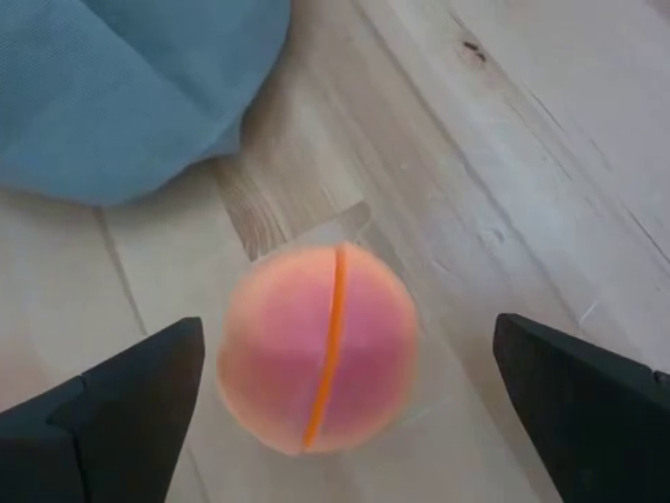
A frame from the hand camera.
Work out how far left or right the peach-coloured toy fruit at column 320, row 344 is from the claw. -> Left: 0.8 cm
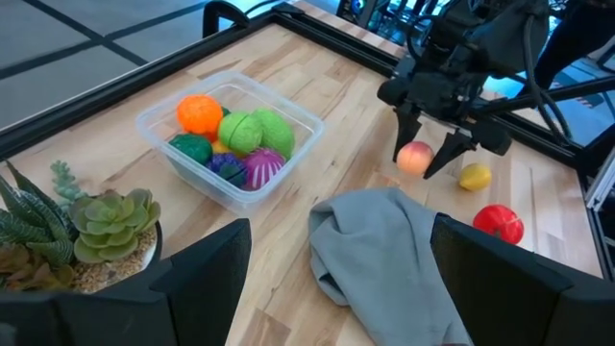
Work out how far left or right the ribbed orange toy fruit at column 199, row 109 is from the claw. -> Left: 14.0 cm
